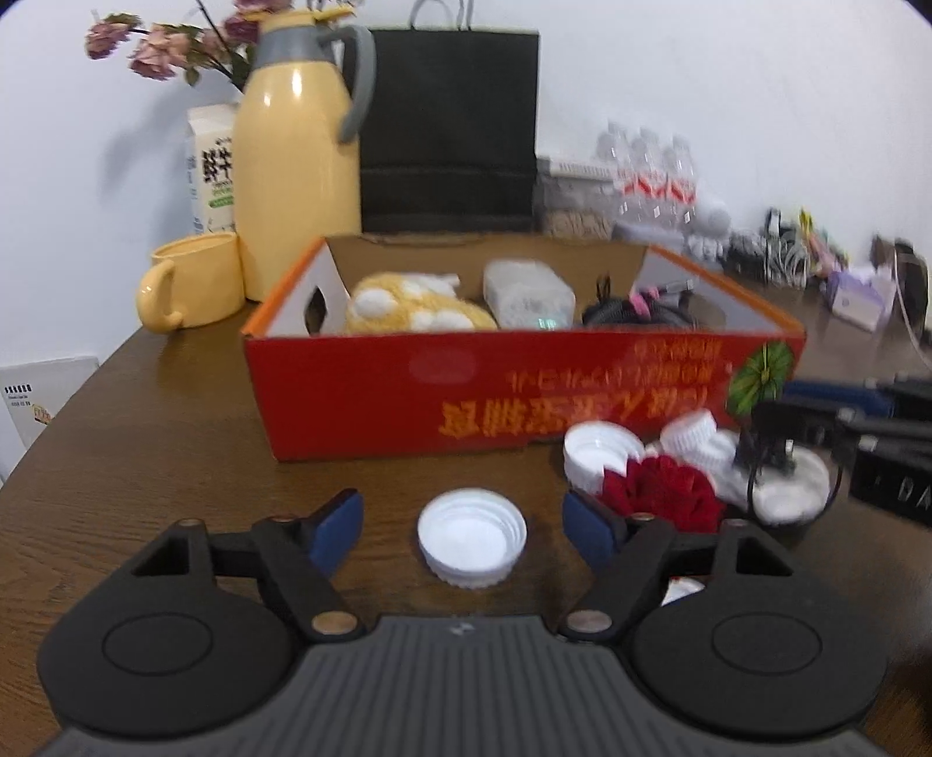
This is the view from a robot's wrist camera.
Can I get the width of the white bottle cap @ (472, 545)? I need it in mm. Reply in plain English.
The width of the white bottle cap @ (472, 545) is 41 millimetres.

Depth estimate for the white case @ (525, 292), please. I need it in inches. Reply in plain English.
In this image, the depth of the white case @ (525, 292) is roughly 13 inches.

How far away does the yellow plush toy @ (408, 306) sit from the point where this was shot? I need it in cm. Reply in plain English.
The estimated depth of the yellow plush toy @ (408, 306) from the camera is 25 centimetres.

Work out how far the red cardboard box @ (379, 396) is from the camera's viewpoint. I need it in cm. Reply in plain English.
In camera coordinates, the red cardboard box @ (379, 396) has a depth of 19 centimetres.

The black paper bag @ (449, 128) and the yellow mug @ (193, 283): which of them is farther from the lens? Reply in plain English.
From the camera's viewpoint, the farther of the black paper bag @ (449, 128) and the yellow mug @ (193, 283) is the black paper bag.

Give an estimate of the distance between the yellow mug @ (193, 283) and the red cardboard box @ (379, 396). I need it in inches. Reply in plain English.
The actual distance between the yellow mug @ (193, 283) and the red cardboard box @ (379, 396) is close to 11 inches.

